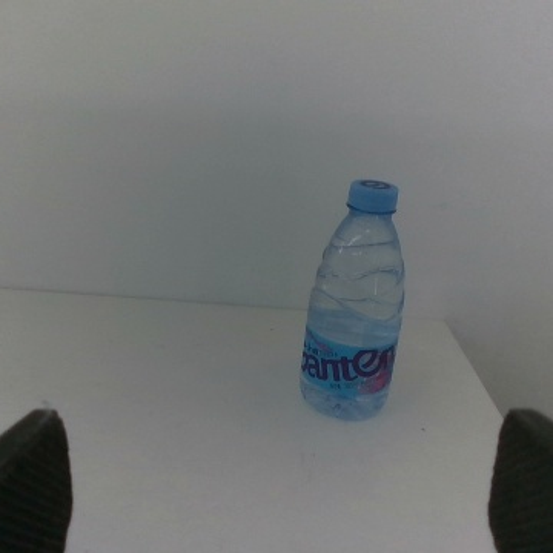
> What's the distance between the gripper's fingertips and the bottle @ (357, 292)? Tell me briefly.
13.0 in away.
